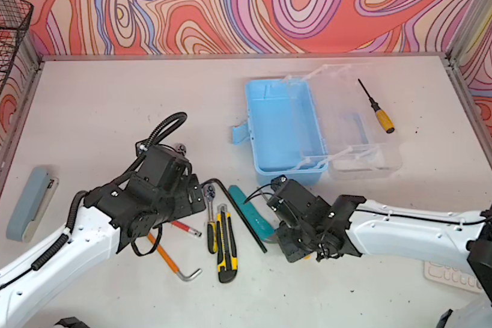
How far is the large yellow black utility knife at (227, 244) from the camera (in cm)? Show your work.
Actual span: about 15.3 cm
Edge pixels: (227, 206), (227, 282)
Span in pixels = 282 - 206 = 76 px
Focal length: about 440 px
Depth = focal length * actual span / span in pixels = 440 * 15.3 / 76 = 88.6 cm
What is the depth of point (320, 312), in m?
0.818
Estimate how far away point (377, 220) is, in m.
0.591
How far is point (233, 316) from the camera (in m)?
0.810
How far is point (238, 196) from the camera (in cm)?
96.4
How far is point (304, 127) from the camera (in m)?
1.068
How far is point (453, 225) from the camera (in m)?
0.512
